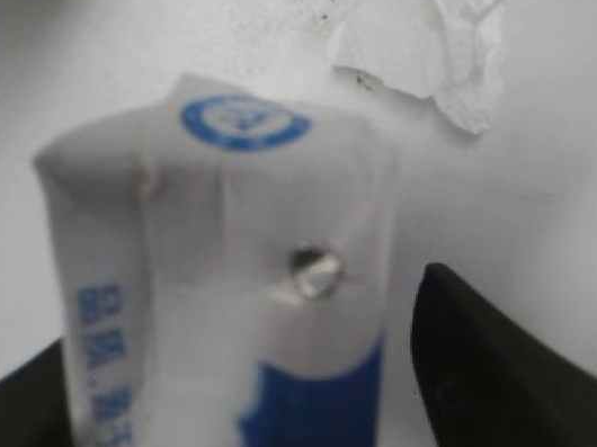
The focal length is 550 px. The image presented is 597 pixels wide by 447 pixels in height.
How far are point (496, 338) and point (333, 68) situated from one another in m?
0.084

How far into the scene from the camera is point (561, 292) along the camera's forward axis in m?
0.157

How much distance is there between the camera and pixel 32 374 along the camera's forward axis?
0.080 meters

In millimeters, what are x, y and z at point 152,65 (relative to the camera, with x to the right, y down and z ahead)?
(-39, -42, 146)

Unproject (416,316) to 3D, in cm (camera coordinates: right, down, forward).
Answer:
(2.5, 2.0, 12.0)

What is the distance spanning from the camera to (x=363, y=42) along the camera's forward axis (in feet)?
0.409

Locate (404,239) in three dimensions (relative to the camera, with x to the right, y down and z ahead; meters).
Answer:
(0.030, 0.004, 0.155)

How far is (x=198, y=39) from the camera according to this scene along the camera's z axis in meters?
0.144

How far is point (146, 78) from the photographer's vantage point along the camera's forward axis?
14.6 cm

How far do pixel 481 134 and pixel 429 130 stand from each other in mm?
14

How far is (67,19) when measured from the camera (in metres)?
0.143

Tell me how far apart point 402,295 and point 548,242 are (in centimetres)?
4.2

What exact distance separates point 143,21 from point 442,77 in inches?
3.08

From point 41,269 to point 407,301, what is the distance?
10.5cm

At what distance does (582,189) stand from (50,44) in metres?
0.148

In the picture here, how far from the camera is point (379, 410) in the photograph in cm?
16.6

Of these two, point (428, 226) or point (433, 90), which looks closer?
point (433, 90)

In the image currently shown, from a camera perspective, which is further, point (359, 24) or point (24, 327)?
point (24, 327)

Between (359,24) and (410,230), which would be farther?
(410,230)

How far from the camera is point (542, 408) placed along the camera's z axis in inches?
2.82

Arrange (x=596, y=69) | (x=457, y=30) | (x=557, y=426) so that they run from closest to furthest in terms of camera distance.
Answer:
(x=557, y=426) < (x=457, y=30) < (x=596, y=69)

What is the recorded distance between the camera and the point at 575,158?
0.488ft

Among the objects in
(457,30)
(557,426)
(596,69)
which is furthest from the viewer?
(596,69)
